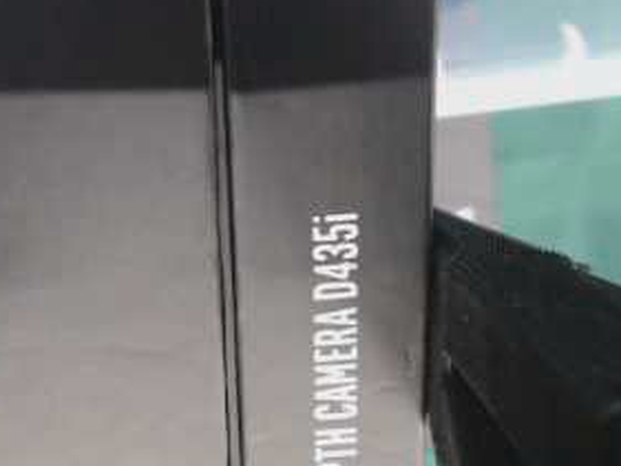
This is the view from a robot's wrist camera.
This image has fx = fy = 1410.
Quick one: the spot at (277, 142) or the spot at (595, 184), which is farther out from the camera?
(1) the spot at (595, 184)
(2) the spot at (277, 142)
(1)
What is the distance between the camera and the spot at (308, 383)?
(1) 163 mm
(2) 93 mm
(1)
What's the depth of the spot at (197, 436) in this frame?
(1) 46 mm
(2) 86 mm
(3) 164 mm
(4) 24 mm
(3)
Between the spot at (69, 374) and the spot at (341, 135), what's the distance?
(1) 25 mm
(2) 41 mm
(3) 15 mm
(2)
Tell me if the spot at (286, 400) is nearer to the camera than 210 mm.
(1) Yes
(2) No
(1)
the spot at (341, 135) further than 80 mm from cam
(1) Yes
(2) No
(1)
